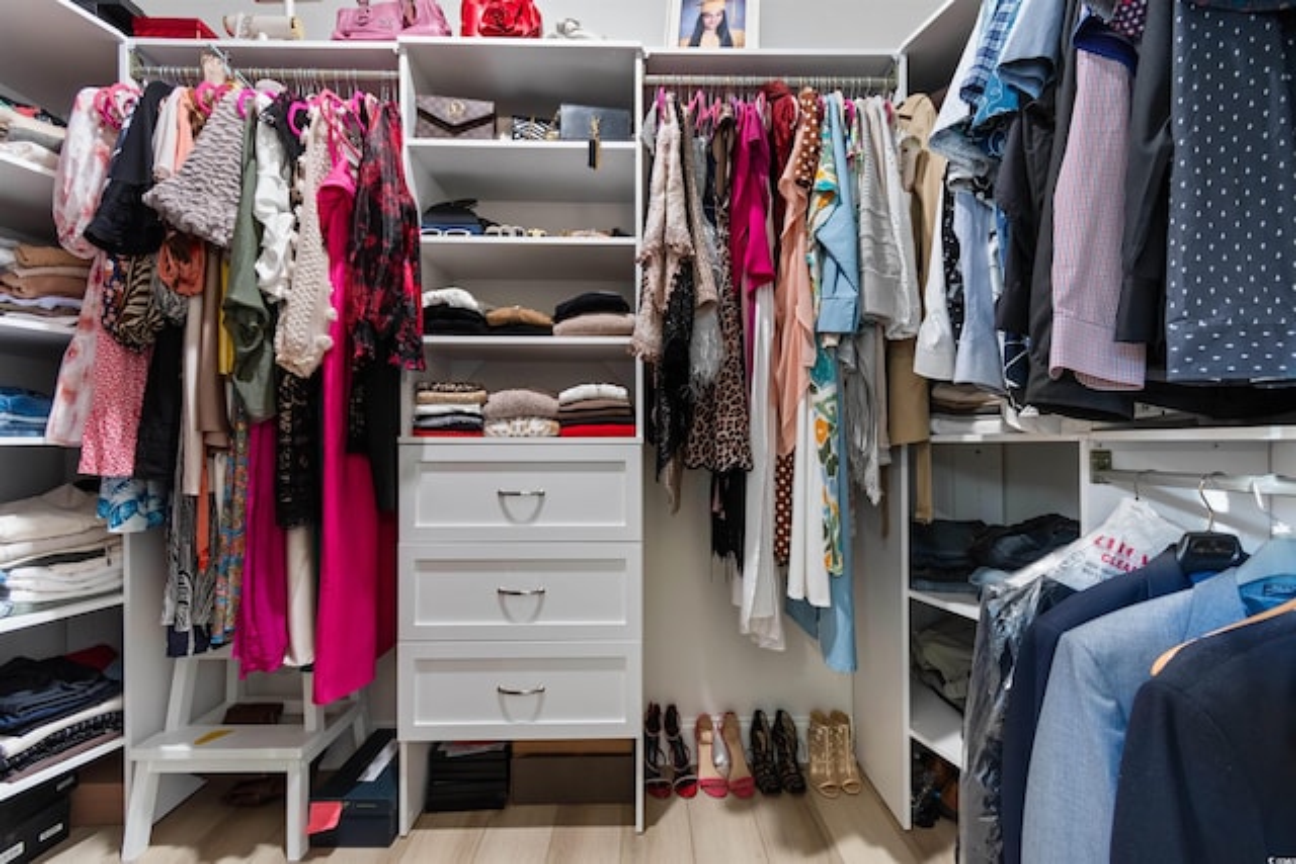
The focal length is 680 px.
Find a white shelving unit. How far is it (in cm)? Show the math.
Location: (525, 500)
Endpoints: (519, 737), (531, 45)
Apparent size = sqrt((531 - 519)^2 + (737 - 45)^2) = 692 px
Actual size: about 169.4 cm
Depth = focal length * actual size / apparent size = 680 * 169.4 / 692 = 166.5 cm
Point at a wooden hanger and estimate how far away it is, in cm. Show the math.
Location: (1224, 630)
Endpoints: (1153, 664), (1294, 601)
Apparent size = sqrt((1294 - 1153)^2 + (664 - 601)^2) = 154 px
Actual size: about 19.6 cm
Depth = focal length * actual size / apparent size = 680 * 19.6 / 154 = 86.5 cm
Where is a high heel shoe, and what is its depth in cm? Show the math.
Location: (679, 755)
Endpoints: (669, 705), (687, 796)
Apparent size = sqrt((687 - 669)^2 + (796 - 705)^2) = 93 px
Actual size: about 26.3 cm
Depth = focal length * actual size / apparent size = 680 * 26.3 / 93 = 192.3 cm
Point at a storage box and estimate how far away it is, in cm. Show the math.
Location: (574, 771)
Endpoints: (513, 775), (632, 769)
Apparent size = sqrt((632 - 513)^2 + (775 - 769)^2) = 119 px
Actual size: about 31.5 cm
Depth = focal length * actual size / apparent size = 680 * 31.5 / 119 = 180.0 cm
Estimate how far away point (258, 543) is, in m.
1.53
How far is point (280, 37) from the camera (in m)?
1.75
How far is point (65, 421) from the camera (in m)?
1.55
